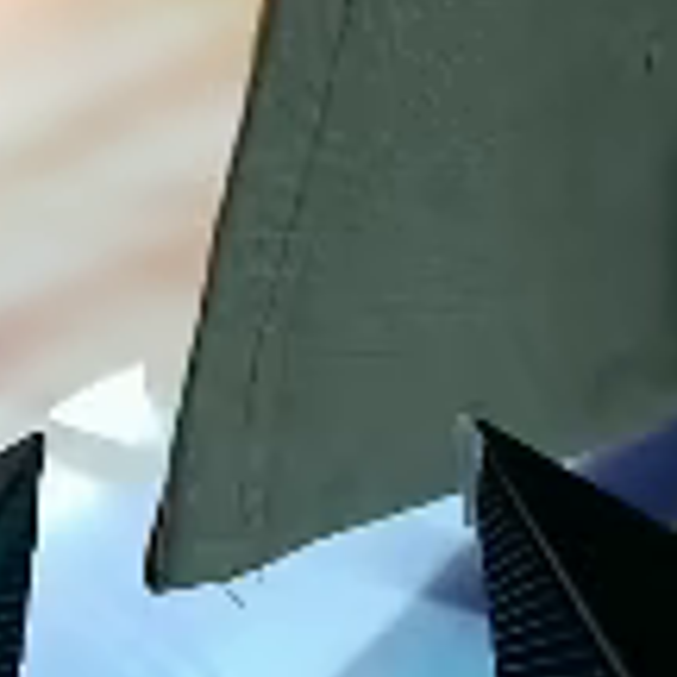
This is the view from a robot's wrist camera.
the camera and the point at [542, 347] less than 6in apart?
No
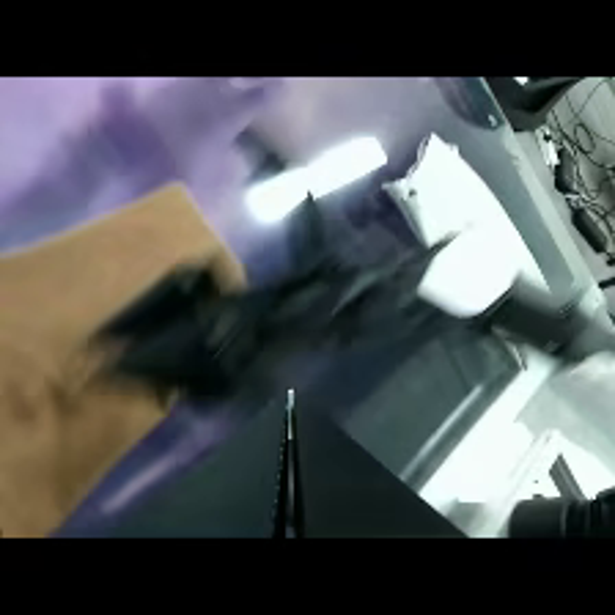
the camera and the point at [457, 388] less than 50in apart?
Yes
